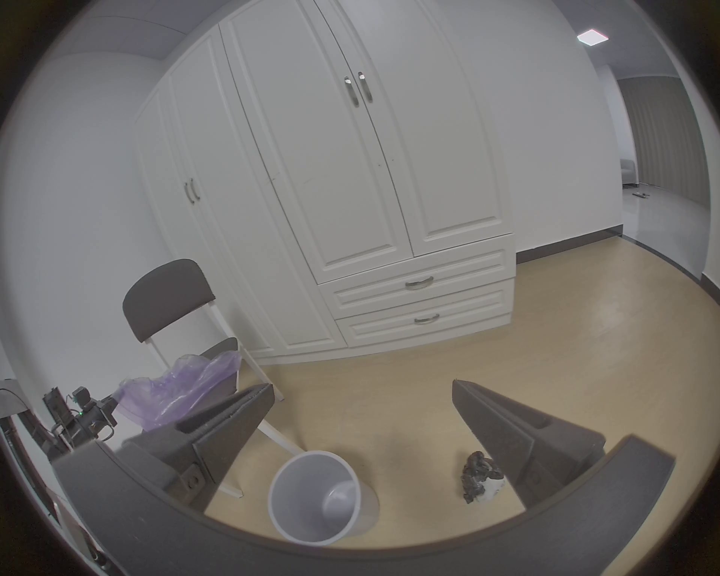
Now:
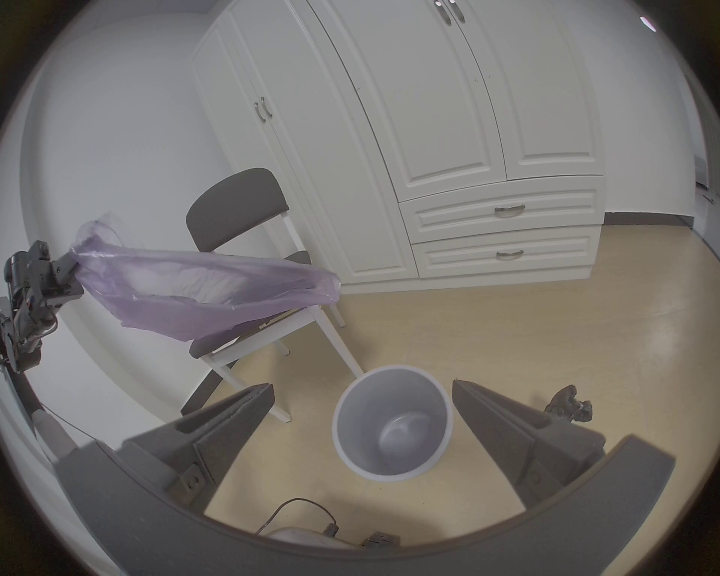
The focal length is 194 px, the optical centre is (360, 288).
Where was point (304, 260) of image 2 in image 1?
[231, 347]
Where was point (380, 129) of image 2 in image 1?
[294, 219]
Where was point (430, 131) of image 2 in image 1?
[339, 220]
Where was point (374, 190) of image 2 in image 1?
[295, 274]
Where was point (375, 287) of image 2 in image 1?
[310, 357]
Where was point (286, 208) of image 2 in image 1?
[212, 298]
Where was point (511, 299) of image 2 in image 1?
[434, 357]
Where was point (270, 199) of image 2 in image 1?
[196, 291]
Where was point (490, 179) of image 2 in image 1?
[398, 257]
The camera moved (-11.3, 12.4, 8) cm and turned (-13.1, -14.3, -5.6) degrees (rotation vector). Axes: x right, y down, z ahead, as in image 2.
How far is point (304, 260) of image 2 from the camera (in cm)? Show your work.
In image 1: (231, 347)
Lens distortion: too large to triangulate
Estimated depth ≈ 59.9 cm
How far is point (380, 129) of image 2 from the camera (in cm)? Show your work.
In image 1: (294, 219)
Lens distortion: too large to triangulate
Estimated depth ≈ 55.0 cm
